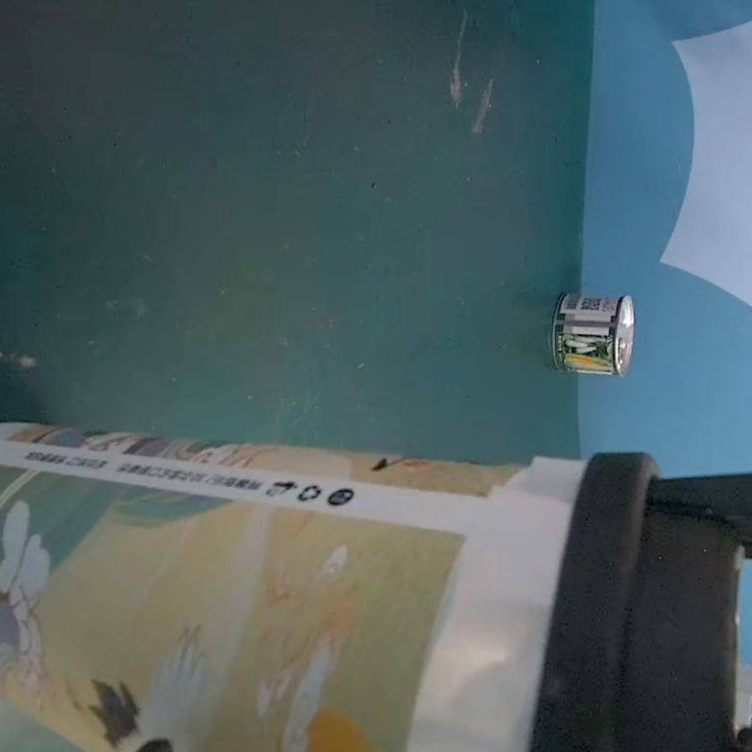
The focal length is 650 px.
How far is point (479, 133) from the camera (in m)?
0.42
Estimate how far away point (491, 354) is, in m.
0.47
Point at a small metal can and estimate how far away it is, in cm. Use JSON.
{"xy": [591, 338], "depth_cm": 58.5}
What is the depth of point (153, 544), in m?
0.12
